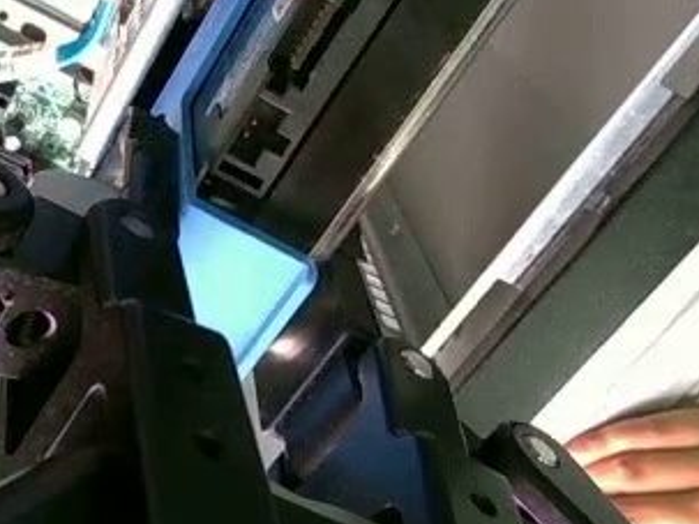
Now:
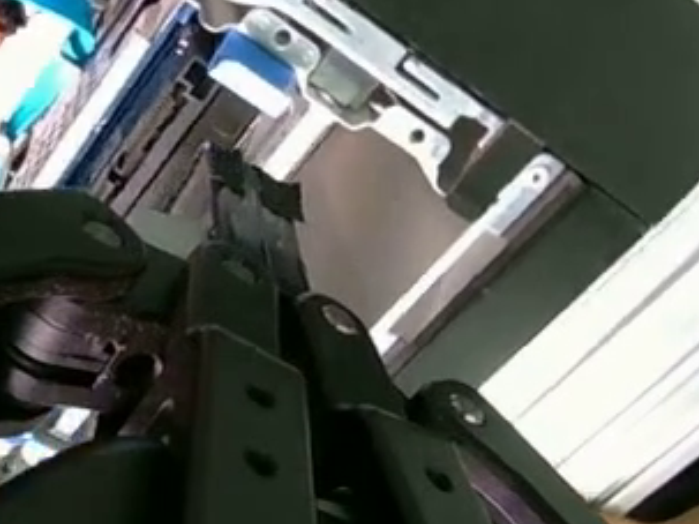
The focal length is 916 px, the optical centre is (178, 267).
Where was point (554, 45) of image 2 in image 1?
out of view
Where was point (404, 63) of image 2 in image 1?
out of view
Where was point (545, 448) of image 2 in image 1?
out of view
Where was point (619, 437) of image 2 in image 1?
out of view
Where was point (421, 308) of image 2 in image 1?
out of view
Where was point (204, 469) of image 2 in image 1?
on the gripper
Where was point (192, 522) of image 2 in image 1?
on the gripper
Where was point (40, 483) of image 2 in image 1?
on the gripper
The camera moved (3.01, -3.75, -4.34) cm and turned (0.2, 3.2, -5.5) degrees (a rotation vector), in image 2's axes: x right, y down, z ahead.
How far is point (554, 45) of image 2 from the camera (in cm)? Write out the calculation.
In image 1: out of view, so can't triangulate
Depth by eye ≈ 16.6 cm
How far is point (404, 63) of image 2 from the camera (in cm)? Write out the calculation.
In image 1: out of view, so can't triangulate
Depth by eye ≈ 17.3 cm
